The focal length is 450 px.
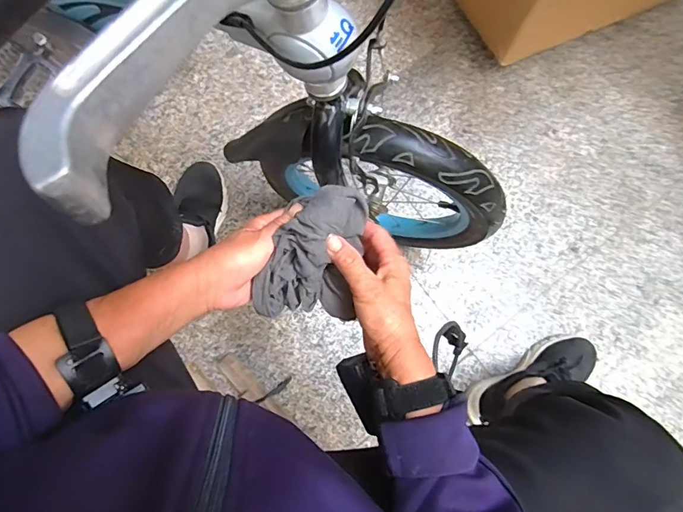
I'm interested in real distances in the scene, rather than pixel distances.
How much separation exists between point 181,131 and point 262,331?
0.40 meters

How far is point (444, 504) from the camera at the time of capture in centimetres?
31.4

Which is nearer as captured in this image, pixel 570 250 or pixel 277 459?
pixel 277 459

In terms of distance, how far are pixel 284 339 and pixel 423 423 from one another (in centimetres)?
45.4

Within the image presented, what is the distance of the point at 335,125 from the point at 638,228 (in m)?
0.70

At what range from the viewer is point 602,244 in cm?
86.0

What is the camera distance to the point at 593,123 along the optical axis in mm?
896

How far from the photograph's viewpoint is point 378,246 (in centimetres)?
41.3

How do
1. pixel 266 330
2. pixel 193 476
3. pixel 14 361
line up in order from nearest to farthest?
pixel 193 476 < pixel 14 361 < pixel 266 330

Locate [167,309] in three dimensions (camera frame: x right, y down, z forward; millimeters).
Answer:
(-143, 44, 357)

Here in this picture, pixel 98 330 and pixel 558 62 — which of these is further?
pixel 558 62

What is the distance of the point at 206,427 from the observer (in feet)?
0.82

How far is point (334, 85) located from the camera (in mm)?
410

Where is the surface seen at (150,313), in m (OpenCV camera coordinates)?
(-0.153, 0.046, 0.349)

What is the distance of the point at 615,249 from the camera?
2.825ft

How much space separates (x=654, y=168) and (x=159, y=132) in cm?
93.7

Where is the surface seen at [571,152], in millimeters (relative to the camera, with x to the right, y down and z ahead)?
(435, -197, 878)

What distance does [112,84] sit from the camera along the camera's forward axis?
2.61 inches

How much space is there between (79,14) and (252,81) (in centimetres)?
34.9

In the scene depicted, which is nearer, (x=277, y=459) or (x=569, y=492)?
(x=277, y=459)

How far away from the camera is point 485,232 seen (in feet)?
2.01

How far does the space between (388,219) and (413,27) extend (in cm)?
41.6

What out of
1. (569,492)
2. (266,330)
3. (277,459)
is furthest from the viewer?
(266,330)
